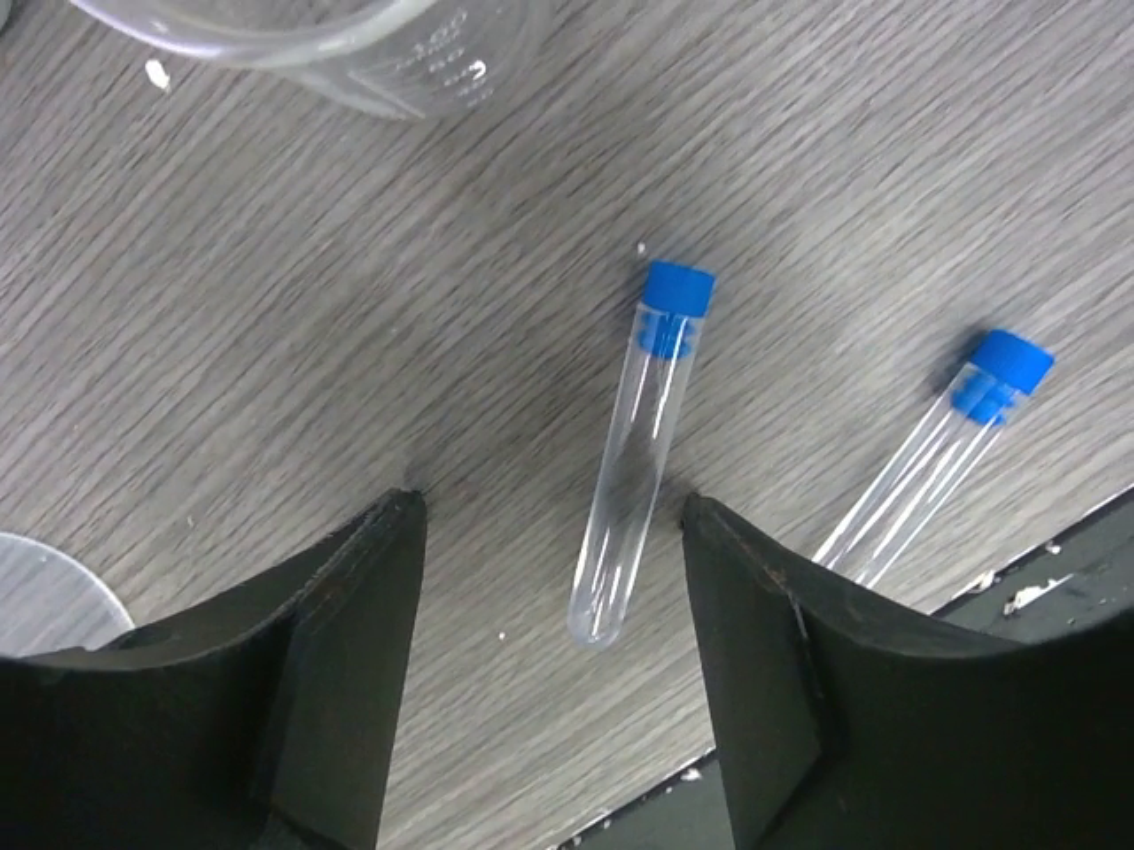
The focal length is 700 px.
In camera coordinates, the blue-capped tube at 675,301 has a depth of thirteen centimetres.
